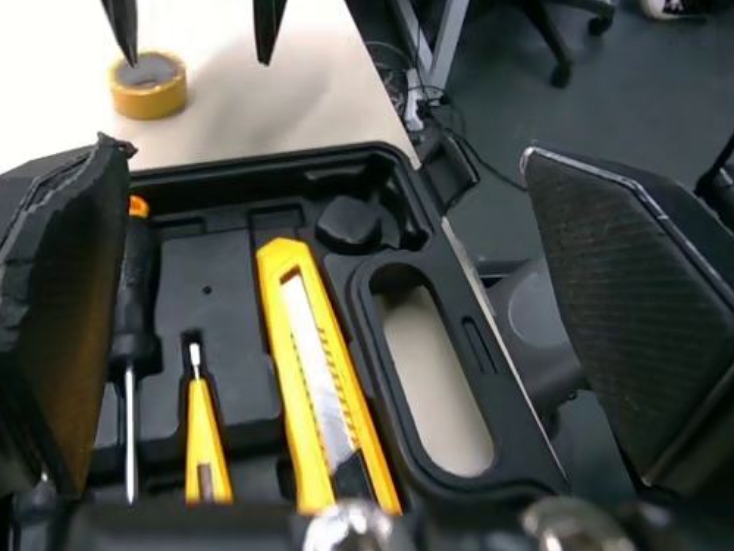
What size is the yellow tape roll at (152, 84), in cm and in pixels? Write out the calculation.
True size ≈ 4.7 cm
Endpoints: (112, 91), (186, 79)
Apparent size = √((186 - 112)² + (91 - 79)²) = 75 px
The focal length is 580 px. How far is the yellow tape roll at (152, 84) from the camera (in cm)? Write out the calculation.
Depth = focal length · true size / apparent size = 580 · 4.7 / 75 = 36.3 cm
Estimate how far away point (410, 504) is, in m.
0.196
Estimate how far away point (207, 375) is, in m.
0.226
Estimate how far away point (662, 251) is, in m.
0.064
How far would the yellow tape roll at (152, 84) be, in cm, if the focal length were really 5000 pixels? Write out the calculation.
Depth = focal length · true size / apparent size = 5000 · 4.7 / 75 = 313.3 cm
